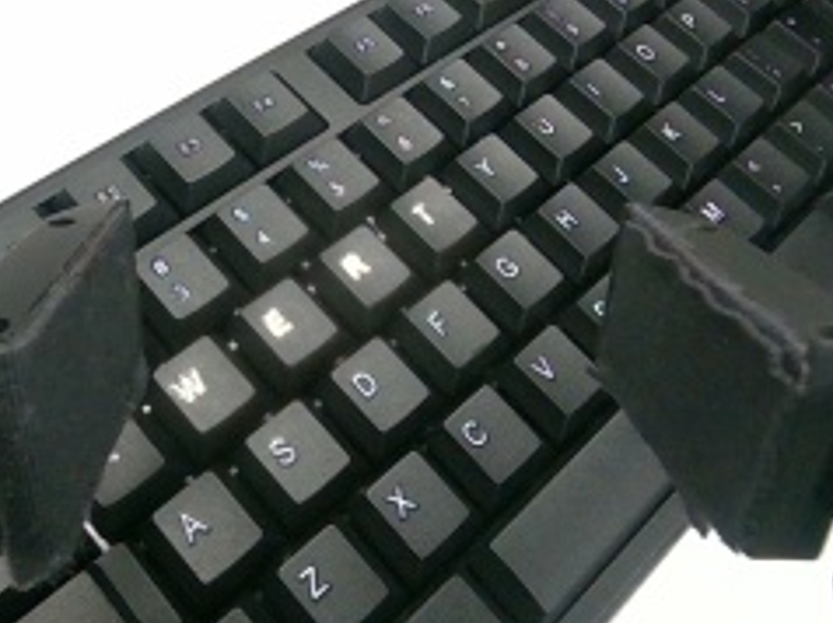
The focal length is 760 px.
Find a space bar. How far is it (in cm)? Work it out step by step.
Position in the image: (547, 558)
Edge pixels: (541, 490), (608, 557)
Size in the image = √((608 - 541)² + (557 - 490)²) = 95 px
Physical size ≈ 1.5 cm
Distance from the camera = focal length × physical size / size in the image = 760 × 1.5 / 95 = 12.0 cm
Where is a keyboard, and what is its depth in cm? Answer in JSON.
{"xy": [386, 519], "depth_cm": 12.3}
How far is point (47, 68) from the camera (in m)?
0.180
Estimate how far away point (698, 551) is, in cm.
14.7
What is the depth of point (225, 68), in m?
0.187
